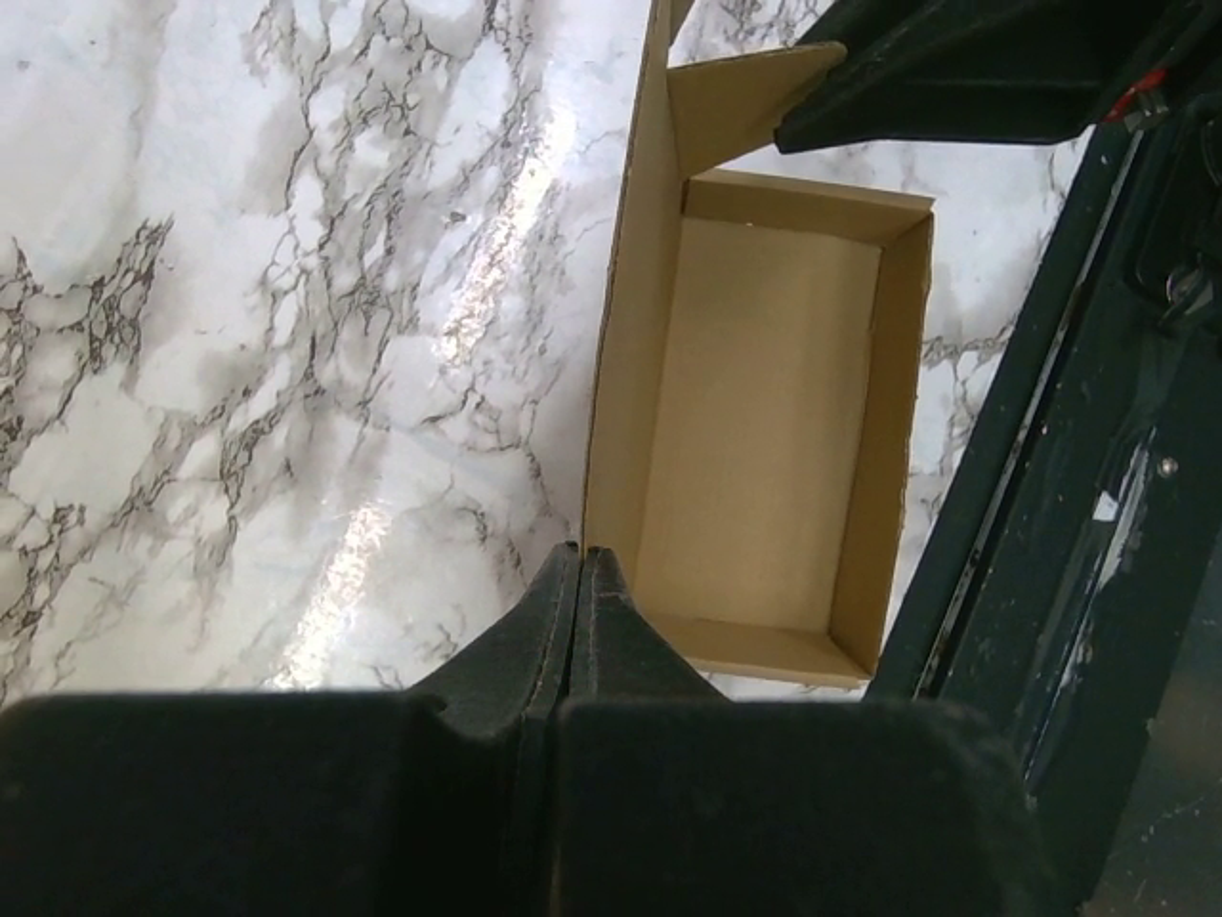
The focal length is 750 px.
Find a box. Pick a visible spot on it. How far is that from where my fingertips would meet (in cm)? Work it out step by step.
Where the fingertips would meet: at (583, 562), depth ≈ 14.9 cm
Box: at (760, 344), depth ≈ 31.5 cm
Ahead = object depth - fingertip depth = 31.5 - 14.9 = 16.6 cm
Right of the fingertips ≈ 6.7 cm
Down from the fingertips ≈ -7.0 cm
Total distance = sqrt(ahead^2 + right^2 + down^2) = sqrt(16.6^2 + 6.7^2 + (-7.0)^2) = 19.2 cm
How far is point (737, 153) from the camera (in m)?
0.234
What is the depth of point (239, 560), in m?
0.309
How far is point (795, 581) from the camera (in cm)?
32.3
